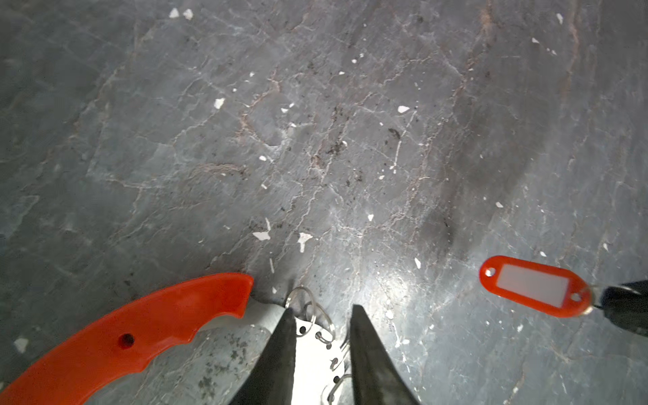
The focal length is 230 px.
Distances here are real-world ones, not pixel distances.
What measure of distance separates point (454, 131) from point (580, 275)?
164 mm

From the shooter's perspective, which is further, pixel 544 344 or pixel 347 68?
pixel 544 344

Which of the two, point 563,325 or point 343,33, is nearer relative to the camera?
point 343,33

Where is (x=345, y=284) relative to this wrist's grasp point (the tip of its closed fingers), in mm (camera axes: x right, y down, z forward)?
(15, 3, 47)

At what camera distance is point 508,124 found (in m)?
0.189

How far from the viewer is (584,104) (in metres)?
0.217

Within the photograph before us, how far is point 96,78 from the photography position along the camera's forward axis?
0.386 ft

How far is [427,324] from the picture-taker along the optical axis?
153 millimetres

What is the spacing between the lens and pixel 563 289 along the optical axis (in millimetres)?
106

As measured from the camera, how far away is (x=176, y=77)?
0.417ft

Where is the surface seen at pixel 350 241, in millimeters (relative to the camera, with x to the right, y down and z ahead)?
(17, 30, 144)

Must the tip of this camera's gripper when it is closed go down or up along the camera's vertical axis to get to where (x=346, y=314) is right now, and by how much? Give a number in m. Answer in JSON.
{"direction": "down", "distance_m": 0.019}

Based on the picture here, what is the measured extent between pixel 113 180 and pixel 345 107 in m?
0.136

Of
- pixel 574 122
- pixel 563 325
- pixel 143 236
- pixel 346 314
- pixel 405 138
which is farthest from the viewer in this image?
pixel 574 122

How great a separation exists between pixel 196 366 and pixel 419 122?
0.195 meters

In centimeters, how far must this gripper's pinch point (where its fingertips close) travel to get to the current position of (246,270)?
5.5

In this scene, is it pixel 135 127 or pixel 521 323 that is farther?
pixel 521 323

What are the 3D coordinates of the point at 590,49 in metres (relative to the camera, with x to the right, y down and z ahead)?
(0.268, -0.133, 0.227)

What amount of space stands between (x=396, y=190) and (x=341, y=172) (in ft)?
0.135

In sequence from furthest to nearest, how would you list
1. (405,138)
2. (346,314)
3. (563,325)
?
1. (563,325)
2. (405,138)
3. (346,314)

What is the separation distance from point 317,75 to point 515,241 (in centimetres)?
19.2

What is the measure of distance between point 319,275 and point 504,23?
0.830ft

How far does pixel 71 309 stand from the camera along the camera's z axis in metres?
0.107

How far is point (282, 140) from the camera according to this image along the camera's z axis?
0.458 feet

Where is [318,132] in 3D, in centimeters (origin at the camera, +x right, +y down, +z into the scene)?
(-0.4, -3.6, 14.6)

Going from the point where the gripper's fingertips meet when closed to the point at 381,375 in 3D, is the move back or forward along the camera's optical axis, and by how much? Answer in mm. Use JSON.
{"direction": "back", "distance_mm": 33}

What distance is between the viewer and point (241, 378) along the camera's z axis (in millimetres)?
122
